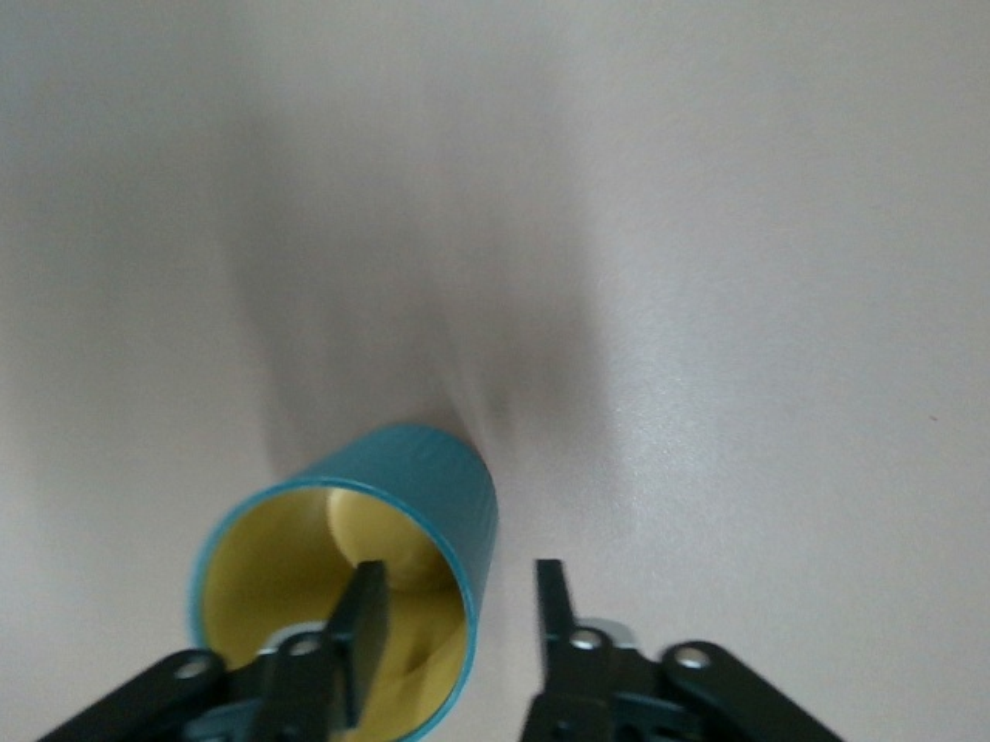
Say whether the arm needs to shift left or right to align with the cup at (x=276, y=569).
left

how far do I still have to push forward to be even with the cup at (x=276, y=569)
Report lengths in m.
about 0.039 m

